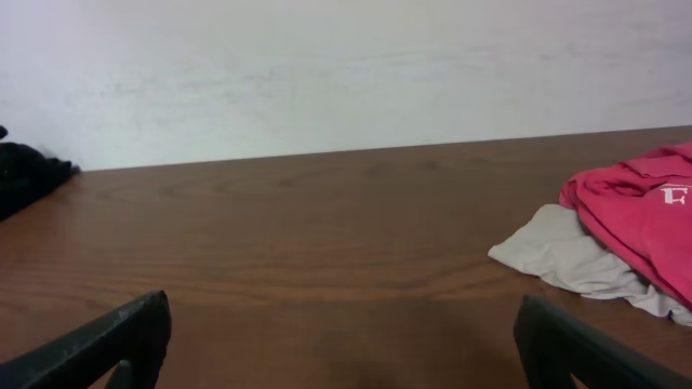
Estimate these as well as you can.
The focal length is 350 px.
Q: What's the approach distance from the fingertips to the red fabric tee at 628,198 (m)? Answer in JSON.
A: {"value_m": 0.228}
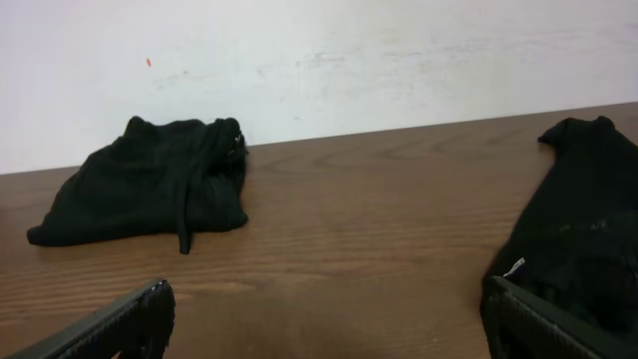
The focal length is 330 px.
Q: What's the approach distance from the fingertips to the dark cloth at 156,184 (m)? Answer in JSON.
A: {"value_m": 0.293}
